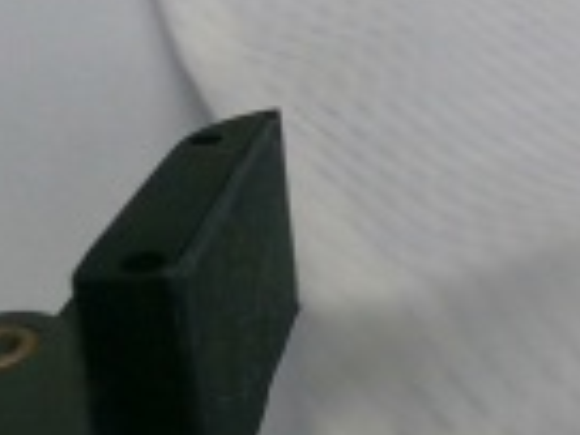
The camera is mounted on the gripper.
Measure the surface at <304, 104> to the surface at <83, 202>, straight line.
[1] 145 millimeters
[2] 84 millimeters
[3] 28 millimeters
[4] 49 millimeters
4

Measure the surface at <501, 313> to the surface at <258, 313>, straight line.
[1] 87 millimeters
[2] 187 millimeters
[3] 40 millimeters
1

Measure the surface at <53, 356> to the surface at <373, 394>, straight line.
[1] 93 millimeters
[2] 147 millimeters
1

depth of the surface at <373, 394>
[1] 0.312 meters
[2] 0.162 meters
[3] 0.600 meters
2

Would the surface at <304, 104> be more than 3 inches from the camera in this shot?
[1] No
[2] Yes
2

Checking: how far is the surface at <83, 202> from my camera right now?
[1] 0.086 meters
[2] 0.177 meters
2

